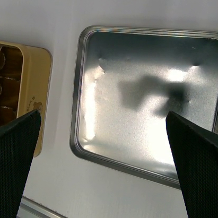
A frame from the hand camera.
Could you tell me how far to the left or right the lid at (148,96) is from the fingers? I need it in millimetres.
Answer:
Close to 55 millimetres to the right.
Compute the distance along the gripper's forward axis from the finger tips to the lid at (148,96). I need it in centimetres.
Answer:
Roughly 8.1 centimetres ahead of the tips.
